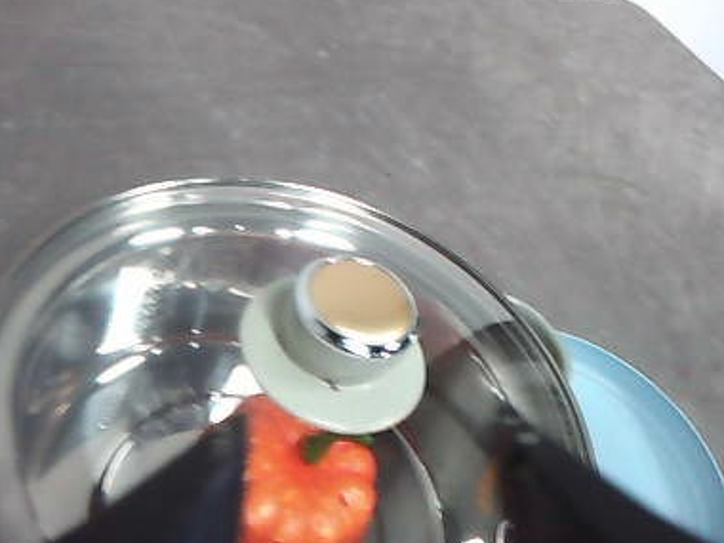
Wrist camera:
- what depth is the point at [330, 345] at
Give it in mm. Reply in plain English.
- From the viewpoint of this photo, the point at [330, 345] is 284 millimetres away.
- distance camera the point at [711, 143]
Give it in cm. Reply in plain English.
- The depth of the point at [711, 143] is 92.9 centimetres.
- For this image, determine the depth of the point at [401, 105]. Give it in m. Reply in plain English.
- Seen from the camera, the point at [401, 105] lies at a depth of 0.769 metres.
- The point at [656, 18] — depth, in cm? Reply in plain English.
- Relative to the camera, the point at [656, 18] sits at a depth of 121.4 centimetres.
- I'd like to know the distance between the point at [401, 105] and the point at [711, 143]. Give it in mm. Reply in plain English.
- Going straight from the point at [401, 105] to the point at [711, 143] covers 377 millimetres.
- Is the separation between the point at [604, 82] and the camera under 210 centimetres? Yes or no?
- yes
